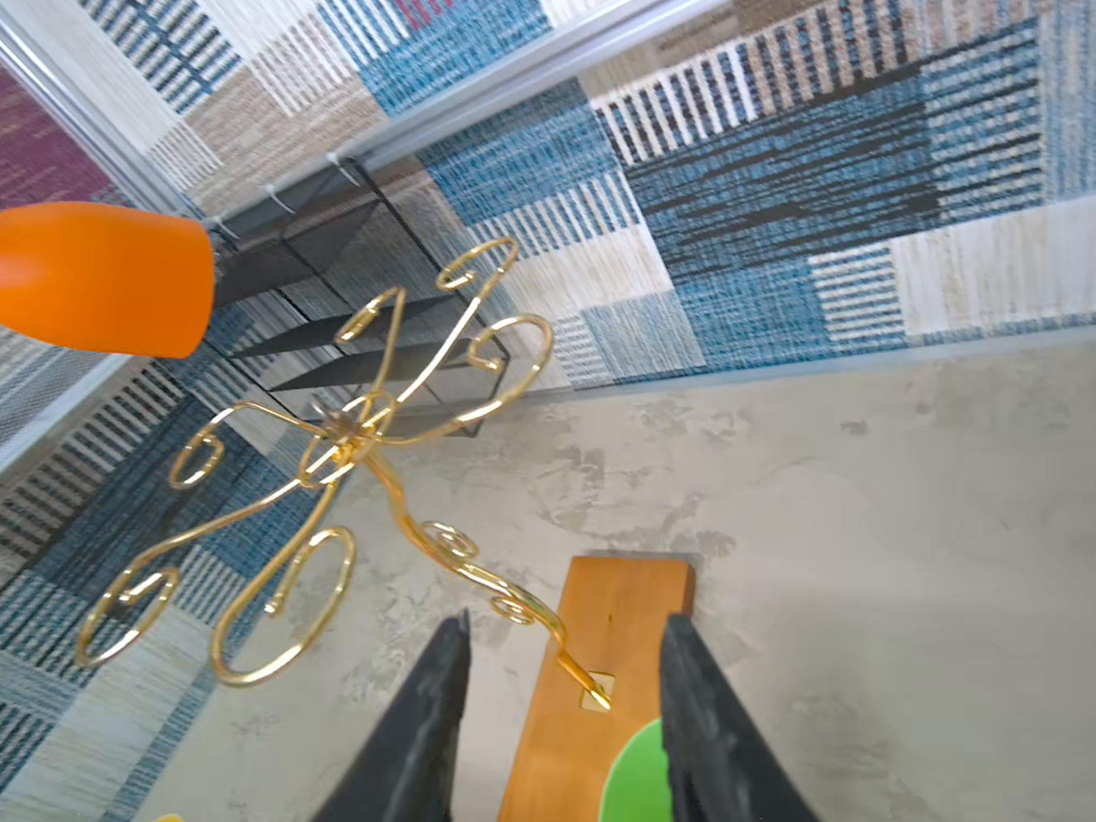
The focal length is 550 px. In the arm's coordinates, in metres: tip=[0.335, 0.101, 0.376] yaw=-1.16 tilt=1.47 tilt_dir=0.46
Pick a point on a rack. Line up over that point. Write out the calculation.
Rack: pixel (350, 433)
Spot straight below the gripper: below the image
Error right in the image: about -0.134 m
Error up in the image: about 0.155 m
Image right, in the arm's axes = (cos(yaw), sin(yaw)) = (cos(-1.16), sin(-1.16)) = (0.399, -0.917)
Image up, in the arm's axes = (-sin(yaw), cos(yaw)) = (0.917, 0.399)
Move = error right * image right + error up * image up = -0.134 * (0.399, -0.917) + 0.155 * (0.917, 0.399) = (0.089, 0.185) m
Goal = tip + move = (0.335, 0.101) + (0.089, 0.185) = (0.424, 0.286) m
Distance to move = sqrt(0.089^2 + 0.185^2) = 0.205 m
Lined up already (within 0.02 m)? 0.205 >= 0.02, so no
